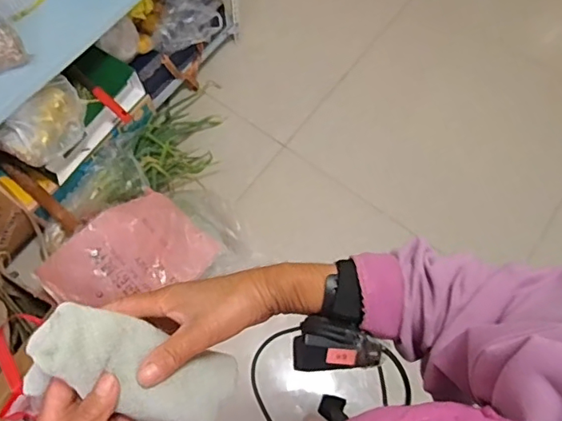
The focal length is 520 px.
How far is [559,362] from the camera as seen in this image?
0.232m

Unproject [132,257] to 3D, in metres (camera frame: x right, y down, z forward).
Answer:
(-0.364, 0.115, 1.296)

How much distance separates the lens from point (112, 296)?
1278 millimetres

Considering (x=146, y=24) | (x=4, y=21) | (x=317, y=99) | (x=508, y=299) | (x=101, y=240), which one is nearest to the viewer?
(x=508, y=299)

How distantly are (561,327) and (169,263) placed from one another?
113.9 centimetres

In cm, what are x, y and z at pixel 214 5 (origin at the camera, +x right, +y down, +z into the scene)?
(-20.0, -61.9, 158.1)

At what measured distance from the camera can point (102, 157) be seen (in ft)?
4.563

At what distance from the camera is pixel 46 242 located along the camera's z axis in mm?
1343

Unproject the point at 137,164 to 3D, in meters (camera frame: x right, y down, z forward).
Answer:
(-0.371, -0.119, 1.370)

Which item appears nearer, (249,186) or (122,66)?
(122,66)

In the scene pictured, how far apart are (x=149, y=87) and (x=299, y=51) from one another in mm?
516

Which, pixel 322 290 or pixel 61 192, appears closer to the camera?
pixel 322 290

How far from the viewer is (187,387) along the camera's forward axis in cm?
40.9

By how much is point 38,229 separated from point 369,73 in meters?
1.111

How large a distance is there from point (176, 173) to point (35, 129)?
0.400 metres

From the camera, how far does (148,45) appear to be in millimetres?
1485

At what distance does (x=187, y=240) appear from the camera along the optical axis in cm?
137.0

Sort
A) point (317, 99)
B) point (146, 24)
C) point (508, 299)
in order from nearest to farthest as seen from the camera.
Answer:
point (508, 299) < point (146, 24) < point (317, 99)

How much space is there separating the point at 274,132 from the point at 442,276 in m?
1.271

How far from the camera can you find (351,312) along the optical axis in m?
0.407

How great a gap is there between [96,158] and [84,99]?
16.0cm

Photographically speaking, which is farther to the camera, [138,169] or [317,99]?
[317,99]

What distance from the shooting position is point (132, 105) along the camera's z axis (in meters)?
1.455
